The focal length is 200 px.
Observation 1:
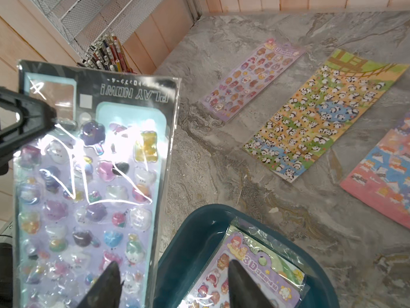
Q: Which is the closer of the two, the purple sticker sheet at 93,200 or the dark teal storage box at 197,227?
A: purple sticker sheet
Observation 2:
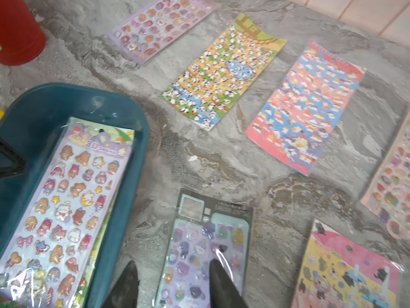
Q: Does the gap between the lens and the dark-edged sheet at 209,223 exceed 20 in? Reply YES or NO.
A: NO
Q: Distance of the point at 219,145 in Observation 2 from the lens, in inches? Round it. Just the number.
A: 11
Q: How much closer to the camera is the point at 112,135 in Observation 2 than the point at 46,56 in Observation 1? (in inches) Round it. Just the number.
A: 8
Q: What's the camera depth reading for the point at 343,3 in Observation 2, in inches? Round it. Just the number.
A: 17
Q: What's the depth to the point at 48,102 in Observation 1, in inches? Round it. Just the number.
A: 4
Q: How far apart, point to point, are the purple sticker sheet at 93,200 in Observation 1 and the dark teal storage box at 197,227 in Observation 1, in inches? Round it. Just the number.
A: 7
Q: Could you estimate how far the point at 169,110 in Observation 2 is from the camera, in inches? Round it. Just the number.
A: 12
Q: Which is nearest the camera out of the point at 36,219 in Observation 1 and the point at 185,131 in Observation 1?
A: point at 36,219 in Observation 1
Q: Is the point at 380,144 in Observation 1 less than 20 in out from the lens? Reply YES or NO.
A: YES
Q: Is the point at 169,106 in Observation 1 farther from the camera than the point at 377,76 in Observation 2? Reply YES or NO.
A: NO
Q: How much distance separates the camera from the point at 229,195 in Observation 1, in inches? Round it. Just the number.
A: 13
